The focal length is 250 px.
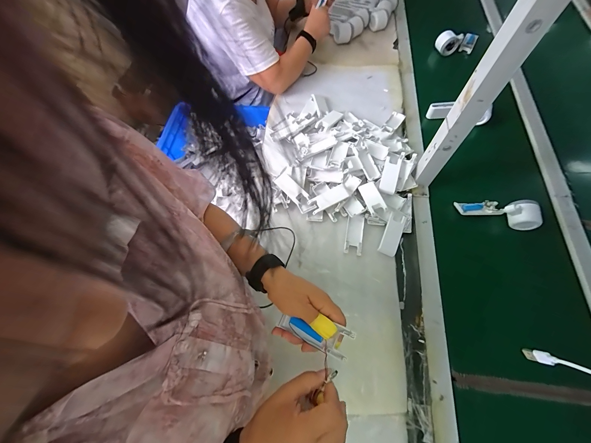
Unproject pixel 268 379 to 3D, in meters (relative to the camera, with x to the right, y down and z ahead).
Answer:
(-0.046, 0.271, 0.432)

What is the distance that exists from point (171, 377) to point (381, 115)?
0.79 metres

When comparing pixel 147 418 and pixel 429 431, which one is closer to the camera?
pixel 147 418

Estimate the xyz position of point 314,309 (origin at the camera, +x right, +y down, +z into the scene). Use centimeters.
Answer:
(2.4, 11.2, 32.4)

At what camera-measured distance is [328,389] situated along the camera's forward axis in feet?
0.94

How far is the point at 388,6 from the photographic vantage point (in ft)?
3.12

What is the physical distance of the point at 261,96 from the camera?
3.078 feet

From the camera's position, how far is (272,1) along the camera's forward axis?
3.010 ft

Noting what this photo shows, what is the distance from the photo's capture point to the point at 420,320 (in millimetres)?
521

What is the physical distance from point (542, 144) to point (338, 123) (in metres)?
0.56

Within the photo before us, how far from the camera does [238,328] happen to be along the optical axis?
0.31 metres

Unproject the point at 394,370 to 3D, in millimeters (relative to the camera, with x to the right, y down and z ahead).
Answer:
(187, 282, 478)

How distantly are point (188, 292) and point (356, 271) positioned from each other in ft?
1.31

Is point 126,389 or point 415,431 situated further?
point 415,431

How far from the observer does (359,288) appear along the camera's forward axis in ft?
1.80

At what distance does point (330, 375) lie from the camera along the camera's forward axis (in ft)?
0.99

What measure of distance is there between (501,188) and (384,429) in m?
0.60

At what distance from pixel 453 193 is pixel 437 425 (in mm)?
496

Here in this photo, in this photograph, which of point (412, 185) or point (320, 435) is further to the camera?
point (412, 185)

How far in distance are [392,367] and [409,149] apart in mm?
523

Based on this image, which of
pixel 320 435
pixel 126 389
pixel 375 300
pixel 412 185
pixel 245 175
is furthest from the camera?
pixel 245 175

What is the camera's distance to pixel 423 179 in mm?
618

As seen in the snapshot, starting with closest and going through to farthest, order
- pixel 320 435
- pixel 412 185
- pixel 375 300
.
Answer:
pixel 320 435, pixel 375 300, pixel 412 185
